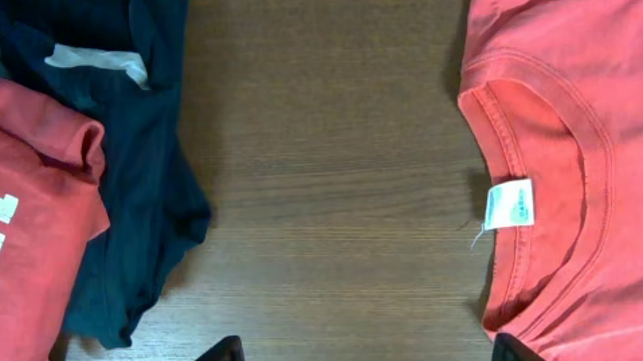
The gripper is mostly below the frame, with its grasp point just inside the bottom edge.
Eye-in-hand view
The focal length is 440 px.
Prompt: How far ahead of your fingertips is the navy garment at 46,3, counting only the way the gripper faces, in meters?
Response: It's 0.227m.

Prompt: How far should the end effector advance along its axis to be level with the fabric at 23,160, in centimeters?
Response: The fabric at 23,160: 14.3cm.

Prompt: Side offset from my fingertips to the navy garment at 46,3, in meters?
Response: Probably 0.204m left.

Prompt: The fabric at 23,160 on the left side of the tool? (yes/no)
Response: Yes.

